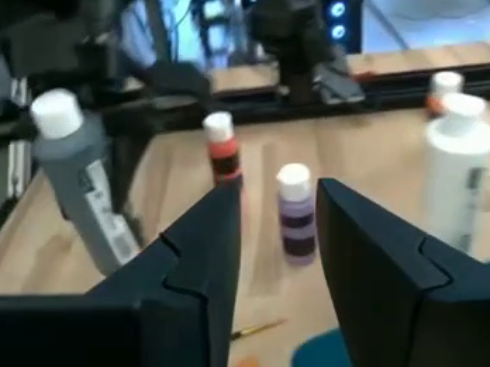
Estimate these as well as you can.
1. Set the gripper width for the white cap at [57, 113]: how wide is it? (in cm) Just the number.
3.0
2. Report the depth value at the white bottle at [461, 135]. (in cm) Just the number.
33.3
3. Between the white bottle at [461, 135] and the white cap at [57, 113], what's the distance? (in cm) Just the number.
28.5
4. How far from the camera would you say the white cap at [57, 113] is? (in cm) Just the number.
30.7
